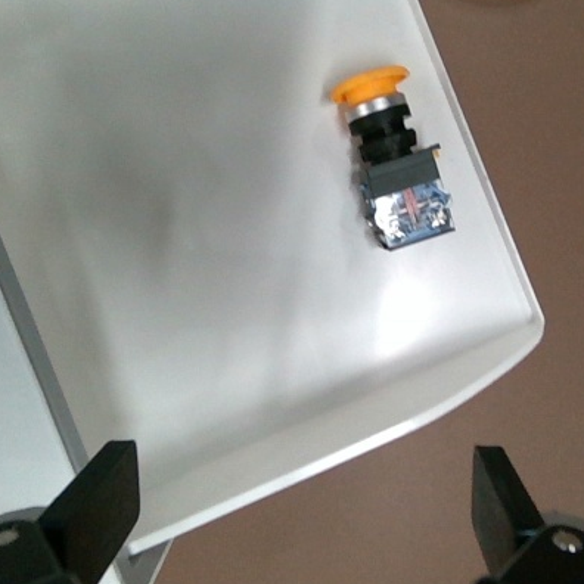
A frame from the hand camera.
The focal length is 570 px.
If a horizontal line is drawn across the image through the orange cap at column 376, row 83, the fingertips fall below it.
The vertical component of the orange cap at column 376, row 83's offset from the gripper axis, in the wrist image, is 124mm up.
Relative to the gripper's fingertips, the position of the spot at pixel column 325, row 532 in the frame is lower.
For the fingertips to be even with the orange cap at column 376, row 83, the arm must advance 111mm.
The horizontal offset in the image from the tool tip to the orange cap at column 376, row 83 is 25mm right.
